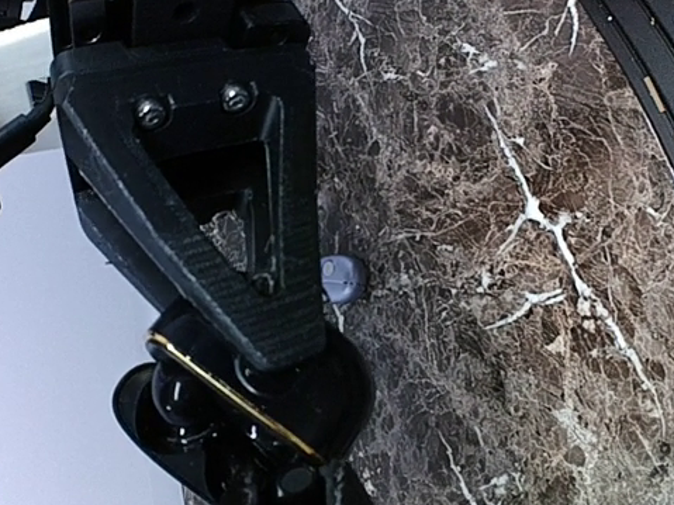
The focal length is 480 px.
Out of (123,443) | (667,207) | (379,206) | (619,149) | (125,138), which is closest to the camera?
(125,138)

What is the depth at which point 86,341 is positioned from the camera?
0.66 meters

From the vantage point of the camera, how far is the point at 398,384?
422 millimetres

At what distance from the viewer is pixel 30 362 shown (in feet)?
1.92

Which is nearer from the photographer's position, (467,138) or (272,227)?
(272,227)

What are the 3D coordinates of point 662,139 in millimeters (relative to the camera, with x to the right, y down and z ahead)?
(234, -75, 285)

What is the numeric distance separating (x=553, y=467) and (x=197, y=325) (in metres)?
0.33

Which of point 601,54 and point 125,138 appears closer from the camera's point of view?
point 125,138

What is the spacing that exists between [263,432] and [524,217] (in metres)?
0.32

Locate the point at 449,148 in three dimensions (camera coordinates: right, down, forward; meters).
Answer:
(0.100, -0.090, 0.412)

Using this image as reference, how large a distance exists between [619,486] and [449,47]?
39.3 cm

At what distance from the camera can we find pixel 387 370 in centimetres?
43.3

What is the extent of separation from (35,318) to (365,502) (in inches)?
27.61

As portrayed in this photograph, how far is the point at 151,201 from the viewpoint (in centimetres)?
9.4

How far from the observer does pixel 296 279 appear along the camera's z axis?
4.01 inches

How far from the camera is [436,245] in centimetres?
41.3

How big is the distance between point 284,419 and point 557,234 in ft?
1.00

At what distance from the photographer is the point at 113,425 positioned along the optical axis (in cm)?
64.1

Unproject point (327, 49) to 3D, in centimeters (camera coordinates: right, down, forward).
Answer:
(-0.8, -23.7, 53.2)

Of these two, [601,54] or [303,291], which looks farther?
[601,54]

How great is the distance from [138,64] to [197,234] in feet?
0.14

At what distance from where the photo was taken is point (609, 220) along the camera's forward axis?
0.31m

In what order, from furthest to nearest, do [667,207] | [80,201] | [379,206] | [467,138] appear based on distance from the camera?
[379,206] > [467,138] > [667,207] > [80,201]
